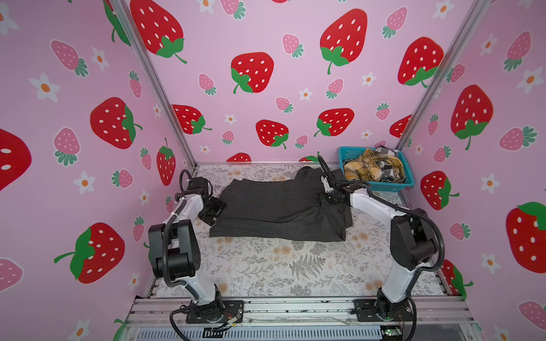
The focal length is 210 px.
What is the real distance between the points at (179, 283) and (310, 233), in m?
0.553
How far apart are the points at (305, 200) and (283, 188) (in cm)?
13.9
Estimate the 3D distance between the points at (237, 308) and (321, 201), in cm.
51.7
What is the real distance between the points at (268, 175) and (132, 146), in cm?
63.7
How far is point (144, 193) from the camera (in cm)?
83.2
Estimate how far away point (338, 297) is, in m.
0.790
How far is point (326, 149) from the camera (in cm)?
119.1
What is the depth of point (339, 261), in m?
0.874
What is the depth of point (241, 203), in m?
1.054
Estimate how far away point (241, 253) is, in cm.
89.2
